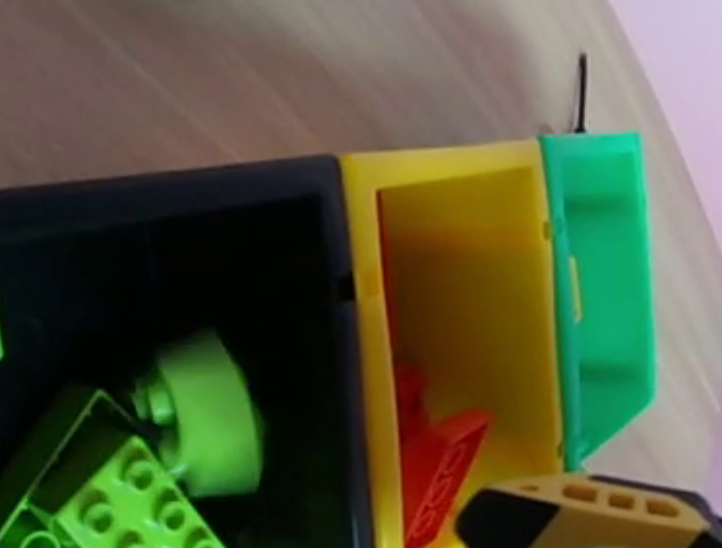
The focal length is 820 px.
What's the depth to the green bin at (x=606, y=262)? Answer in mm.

roughly 416 mm

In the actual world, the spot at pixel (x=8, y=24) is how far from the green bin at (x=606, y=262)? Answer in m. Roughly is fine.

roughly 0.31 m

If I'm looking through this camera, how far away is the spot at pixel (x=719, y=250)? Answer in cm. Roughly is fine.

roughly 83 cm

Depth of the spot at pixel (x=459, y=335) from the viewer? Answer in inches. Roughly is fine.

roughly 13 in

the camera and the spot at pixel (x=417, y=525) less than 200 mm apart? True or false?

false

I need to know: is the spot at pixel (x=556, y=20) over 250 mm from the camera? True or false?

true

